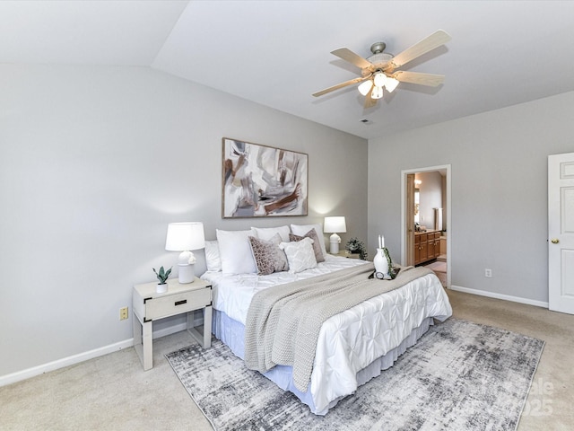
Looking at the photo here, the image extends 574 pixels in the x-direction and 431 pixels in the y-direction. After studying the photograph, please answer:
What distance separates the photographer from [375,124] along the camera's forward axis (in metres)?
4.46

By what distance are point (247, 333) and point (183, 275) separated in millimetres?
899

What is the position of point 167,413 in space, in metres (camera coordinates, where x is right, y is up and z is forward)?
(-0.78, -1.29, 1.71)

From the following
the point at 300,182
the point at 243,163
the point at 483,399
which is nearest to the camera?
the point at 483,399

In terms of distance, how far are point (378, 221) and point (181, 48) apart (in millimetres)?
4391

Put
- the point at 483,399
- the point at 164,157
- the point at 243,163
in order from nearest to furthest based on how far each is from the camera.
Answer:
the point at 483,399 < the point at 164,157 < the point at 243,163

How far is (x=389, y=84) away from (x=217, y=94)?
1988 millimetres

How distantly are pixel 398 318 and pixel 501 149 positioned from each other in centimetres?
334

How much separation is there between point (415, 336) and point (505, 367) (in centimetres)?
68

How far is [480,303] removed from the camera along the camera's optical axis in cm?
373

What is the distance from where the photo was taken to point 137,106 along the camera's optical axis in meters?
2.61

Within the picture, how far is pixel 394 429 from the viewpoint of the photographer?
1572mm

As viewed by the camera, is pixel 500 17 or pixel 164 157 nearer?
pixel 500 17

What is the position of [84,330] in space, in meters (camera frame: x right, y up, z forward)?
(-1.80, -1.03, 2.34)

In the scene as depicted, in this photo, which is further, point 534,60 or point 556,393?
point 534,60

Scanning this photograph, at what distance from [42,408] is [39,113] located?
218 cm

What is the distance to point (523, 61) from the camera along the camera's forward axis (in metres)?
2.60

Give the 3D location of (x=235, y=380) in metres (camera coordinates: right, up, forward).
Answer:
(-0.40, -1.28, 2.04)

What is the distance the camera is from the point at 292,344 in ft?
5.86

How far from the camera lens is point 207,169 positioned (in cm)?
310

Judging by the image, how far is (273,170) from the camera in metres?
3.72

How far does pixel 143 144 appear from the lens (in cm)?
264

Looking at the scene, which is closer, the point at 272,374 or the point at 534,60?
the point at 272,374
